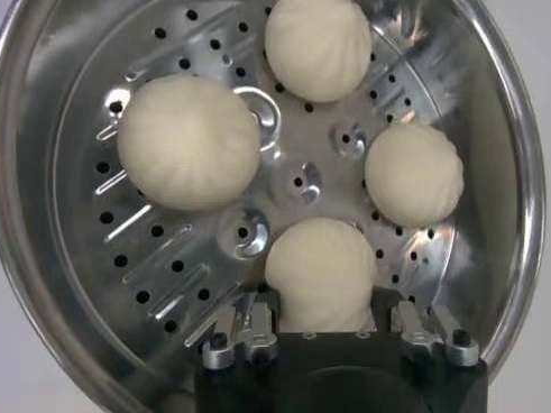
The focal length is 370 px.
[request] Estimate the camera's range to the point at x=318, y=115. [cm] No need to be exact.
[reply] 26 centimetres
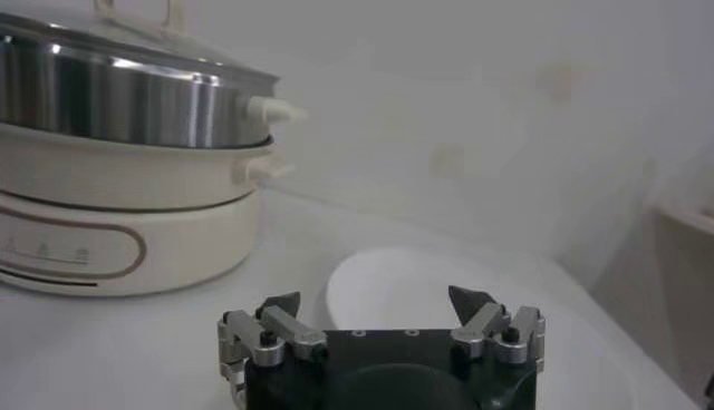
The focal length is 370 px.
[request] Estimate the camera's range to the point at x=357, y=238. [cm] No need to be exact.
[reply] 60 centimetres
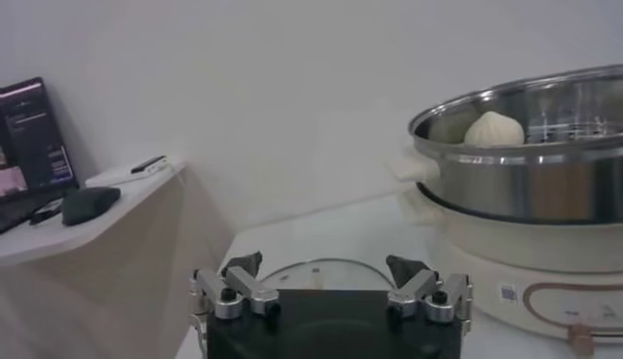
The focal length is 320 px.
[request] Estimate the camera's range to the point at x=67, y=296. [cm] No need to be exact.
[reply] 89 centimetres
